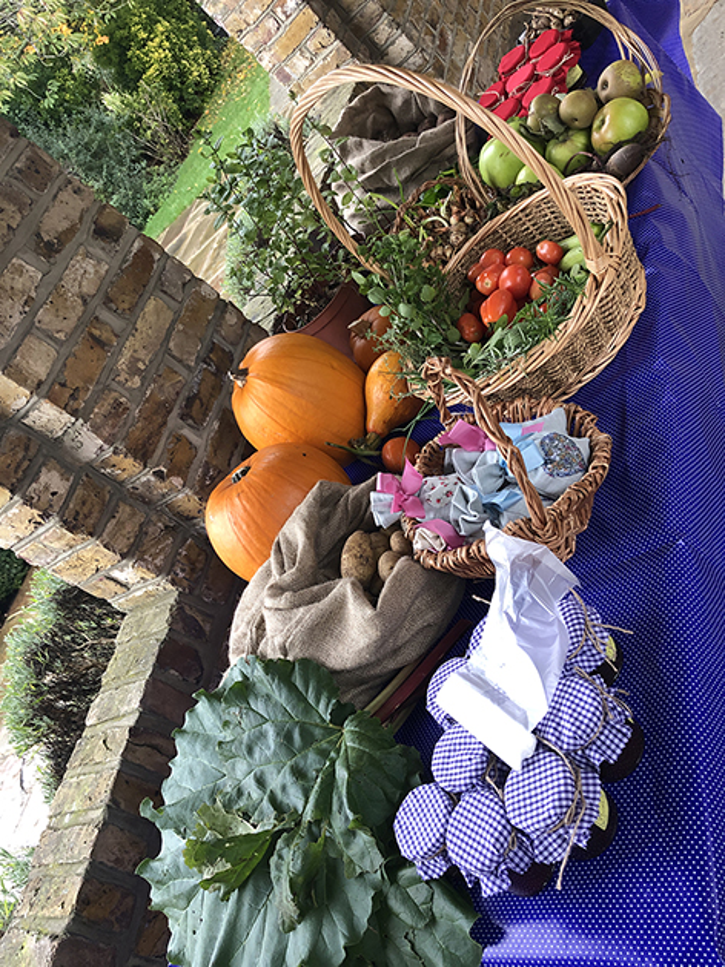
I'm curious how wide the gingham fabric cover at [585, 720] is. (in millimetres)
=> 75
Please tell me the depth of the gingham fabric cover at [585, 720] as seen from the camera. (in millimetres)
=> 653
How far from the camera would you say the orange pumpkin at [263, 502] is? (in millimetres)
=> 1176
